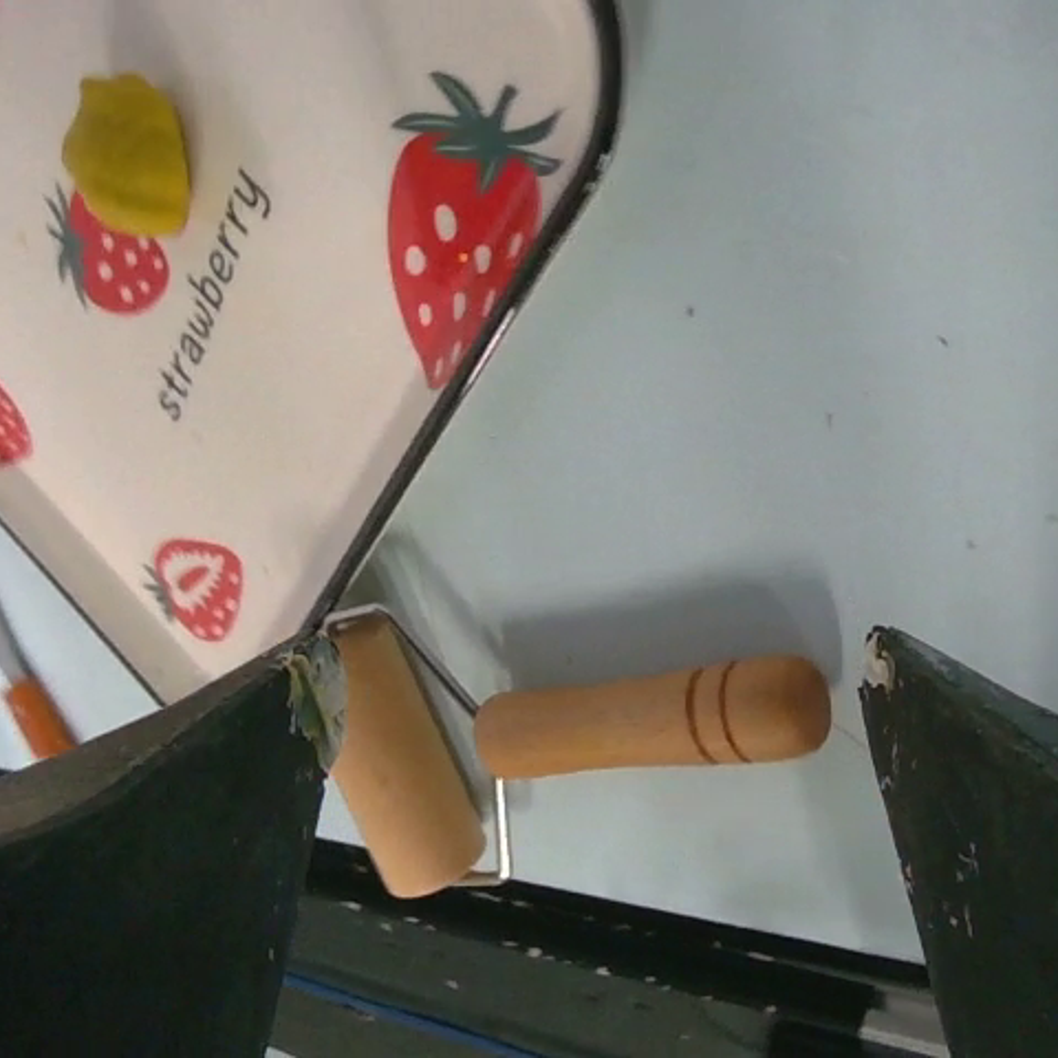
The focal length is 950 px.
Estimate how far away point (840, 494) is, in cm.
24.2
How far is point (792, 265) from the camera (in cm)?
22.6
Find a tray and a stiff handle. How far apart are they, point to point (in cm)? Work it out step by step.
Tray: at (184, 395), depth ≈ 35.3 cm
Stiff handle: at (741, 710), depth ≈ 25.1 cm
Difference across the image ≈ 21.7 cm
Depth difference = 35.3 - 25.1 = 10.2 cm
Distance = sqrt(difference across the image^2 + depth difference^2) = sqrt(21.7^2 + 10.2^2) = 24.0 cm
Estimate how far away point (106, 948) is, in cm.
7.9
